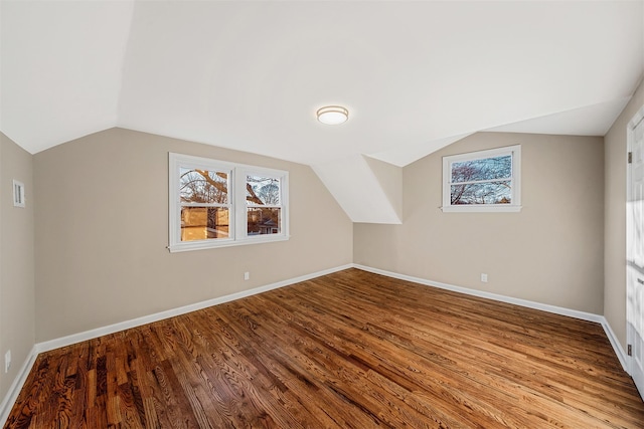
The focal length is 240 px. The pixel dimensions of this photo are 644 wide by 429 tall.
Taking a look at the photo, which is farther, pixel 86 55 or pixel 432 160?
pixel 432 160

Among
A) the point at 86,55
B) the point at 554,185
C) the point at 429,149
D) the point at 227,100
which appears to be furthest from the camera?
the point at 429,149

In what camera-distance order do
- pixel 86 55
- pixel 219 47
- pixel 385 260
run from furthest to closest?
pixel 385 260 → pixel 219 47 → pixel 86 55

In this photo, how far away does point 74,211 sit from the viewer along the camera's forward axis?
2.46m

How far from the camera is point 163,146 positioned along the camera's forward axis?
3.02m

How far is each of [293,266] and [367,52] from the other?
11.9 ft

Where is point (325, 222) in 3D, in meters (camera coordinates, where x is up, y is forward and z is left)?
(-0.17, 5.07, -0.07)

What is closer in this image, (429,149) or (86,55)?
(86,55)

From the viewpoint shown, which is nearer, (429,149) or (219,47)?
(219,47)

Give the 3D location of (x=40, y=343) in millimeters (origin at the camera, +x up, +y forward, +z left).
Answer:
(-1221, 2289, 2666)

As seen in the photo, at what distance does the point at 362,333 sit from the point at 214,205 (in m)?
2.64

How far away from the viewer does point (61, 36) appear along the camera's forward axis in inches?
43.4

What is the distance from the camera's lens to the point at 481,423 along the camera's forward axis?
154cm

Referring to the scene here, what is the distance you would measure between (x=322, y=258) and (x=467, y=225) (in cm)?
271

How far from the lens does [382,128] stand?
2807 millimetres

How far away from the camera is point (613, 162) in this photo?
243cm

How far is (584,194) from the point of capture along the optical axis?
298 centimetres

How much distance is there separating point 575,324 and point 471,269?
1253 mm

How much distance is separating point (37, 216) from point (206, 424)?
8.12 ft

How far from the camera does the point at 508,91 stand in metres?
1.96

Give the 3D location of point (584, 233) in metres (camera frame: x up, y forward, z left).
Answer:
(-0.24, 2.99, -3.24)

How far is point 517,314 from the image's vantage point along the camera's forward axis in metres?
3.14

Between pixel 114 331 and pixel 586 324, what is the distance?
17.8ft
